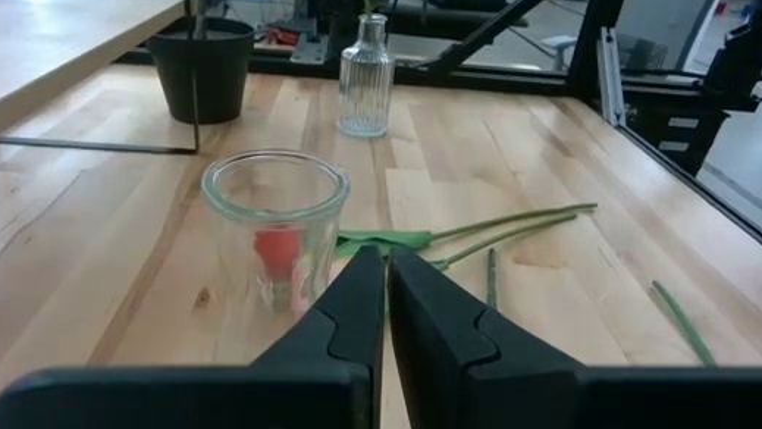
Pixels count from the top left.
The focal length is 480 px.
Before approaching the green stem at (689, 331), the arm must first move 211 millimeters right and 137 millimeters down.
Relative to the gripper's fingertips, the black pot at (213, 56) is positioned 146 millimeters left, 11 millimeters up and 410 millimeters forward.
The approach-axis offset between the TCP and the green stem at (689, 331) is 155 millimeters.
